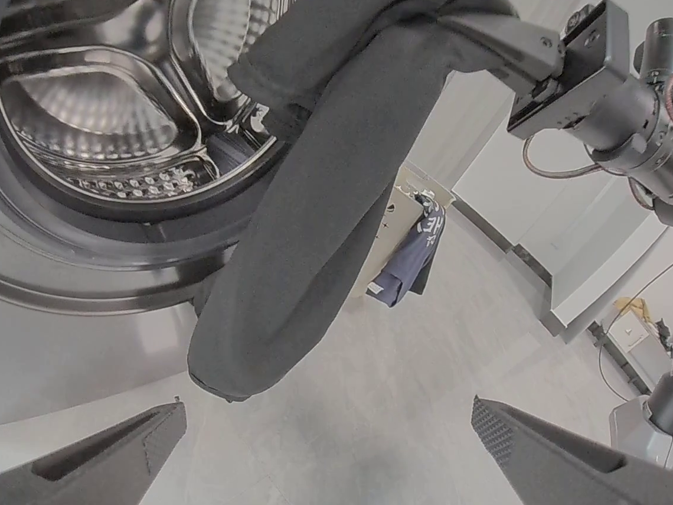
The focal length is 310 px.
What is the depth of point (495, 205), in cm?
215.4
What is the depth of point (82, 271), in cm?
23.9
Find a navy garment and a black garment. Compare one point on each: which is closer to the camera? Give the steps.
Navy garment: at (407, 266), depth ≈ 73.9 cm
Black garment: at (352, 70), depth ≈ 16.5 cm
Compare the depths: 16.5 < 73.9
Closer to the camera: black garment
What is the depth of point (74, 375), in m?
0.316
